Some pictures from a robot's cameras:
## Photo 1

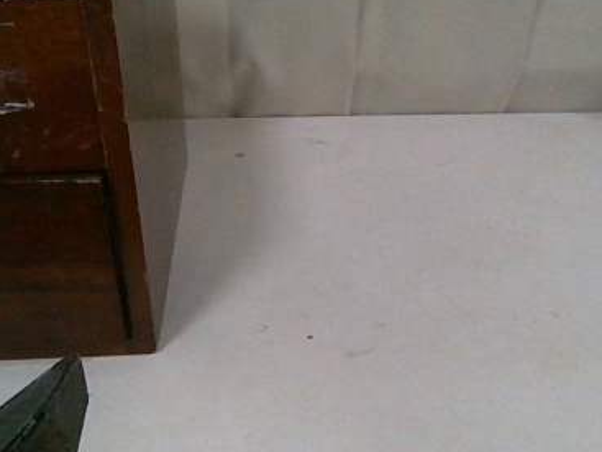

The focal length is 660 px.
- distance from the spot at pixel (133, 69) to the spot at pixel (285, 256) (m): 0.20
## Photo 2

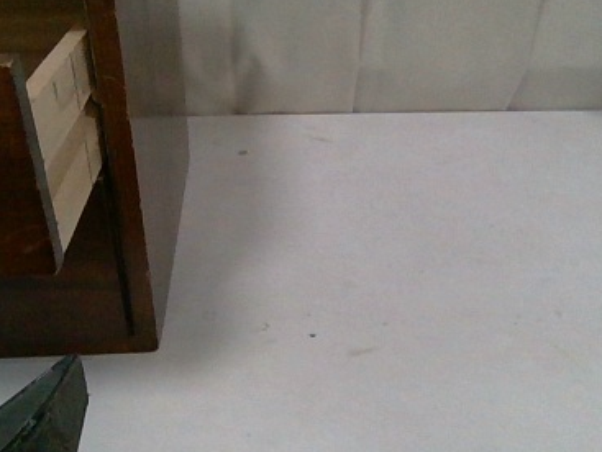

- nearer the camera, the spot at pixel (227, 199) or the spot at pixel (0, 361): spot at pixel (0, 361)
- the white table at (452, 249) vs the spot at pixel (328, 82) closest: white table at (452, 249)
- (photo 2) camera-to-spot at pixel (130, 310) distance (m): 0.35
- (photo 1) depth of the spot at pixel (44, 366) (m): 0.36
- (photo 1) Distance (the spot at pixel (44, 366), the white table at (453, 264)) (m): 0.28
